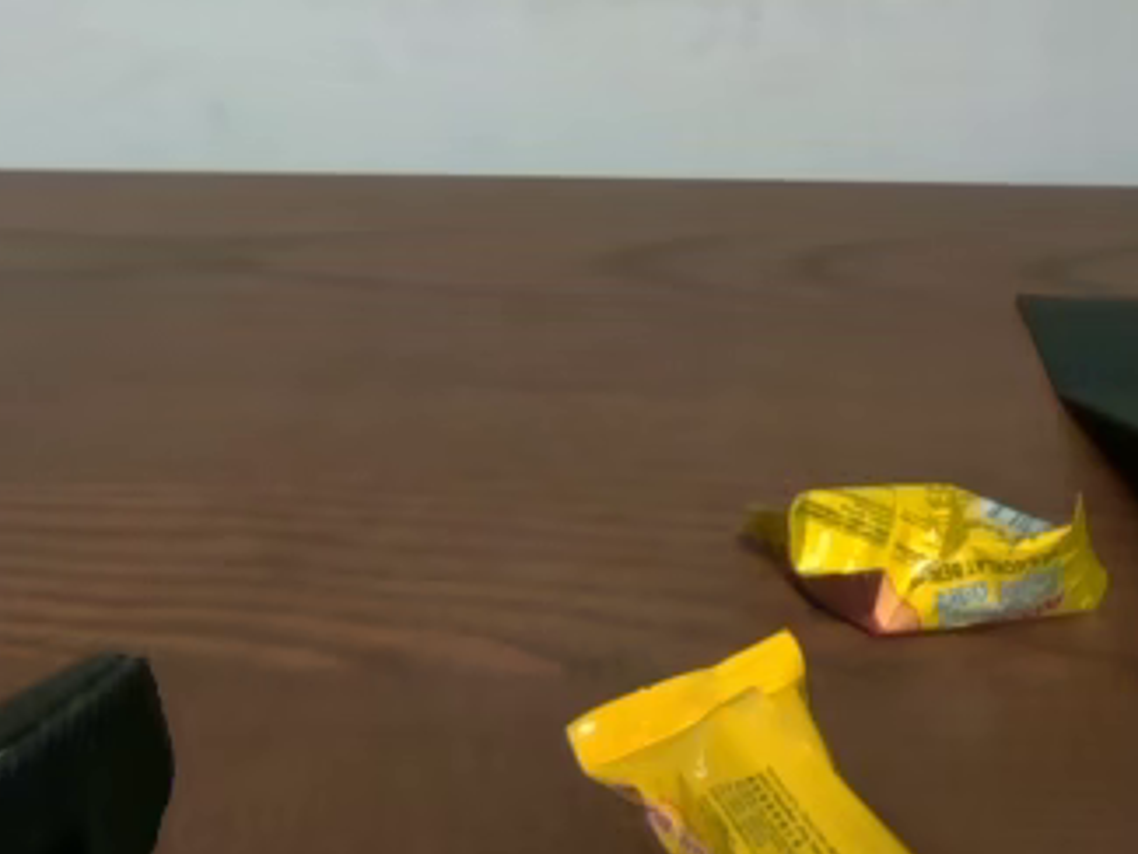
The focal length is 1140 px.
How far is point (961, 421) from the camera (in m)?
0.42
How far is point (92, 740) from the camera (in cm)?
8.5
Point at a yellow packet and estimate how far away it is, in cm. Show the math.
Pixel: (919, 558)
Edge pixels: (784, 565), (1092, 548)
Size in pixels = √((1092 − 784)² + (565 − 548)²) = 308 px
True size ≈ 9.1 cm
Depth = focal length × true size ÷ size in pixels = 1140 × 9.1 ÷ 308 = 33.7 cm
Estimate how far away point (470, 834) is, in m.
0.28
